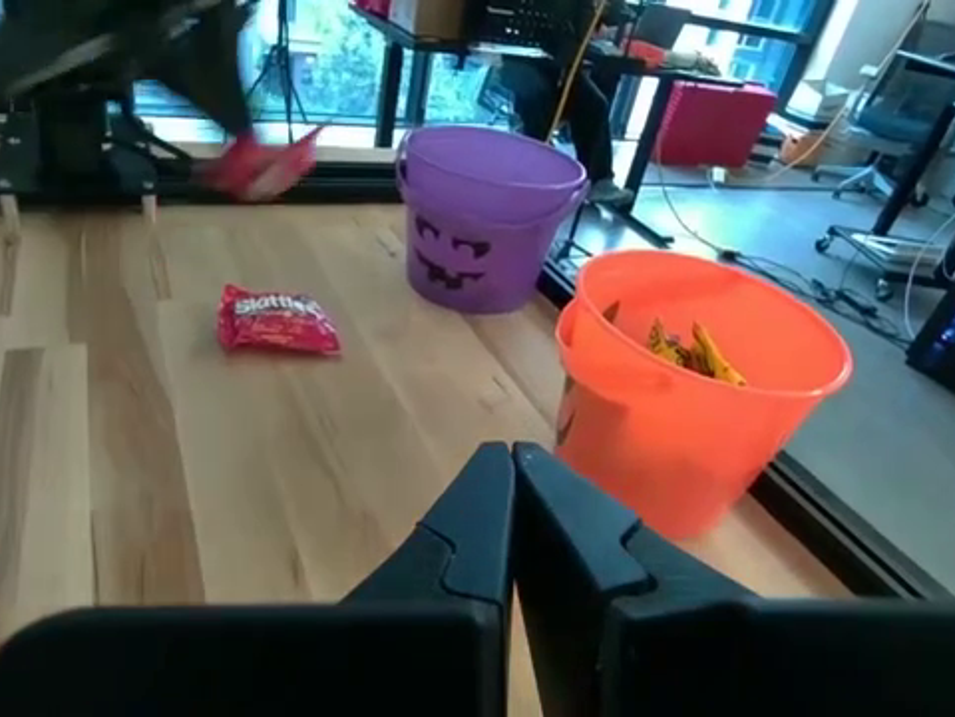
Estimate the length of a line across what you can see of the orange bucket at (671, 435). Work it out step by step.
True size ≈ 12.5 cm
Edges: (575, 299), (776, 451)
Size in the image = √((776 − 575)² + (451 − 299)²) = 252 px
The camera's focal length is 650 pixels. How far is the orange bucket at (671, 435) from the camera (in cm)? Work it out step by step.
Distance from the camera = focal length × true size ÷ size in the image = 650 × 12.5 ÷ 252 = 32.2 cm
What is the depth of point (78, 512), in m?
0.305
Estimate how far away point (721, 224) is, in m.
3.535
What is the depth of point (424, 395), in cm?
42.8
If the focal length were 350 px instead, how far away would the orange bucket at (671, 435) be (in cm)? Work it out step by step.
Distance from the camera = focal length × true size ÷ size in the image = 350 × 12.5 ÷ 252 = 17.4 cm
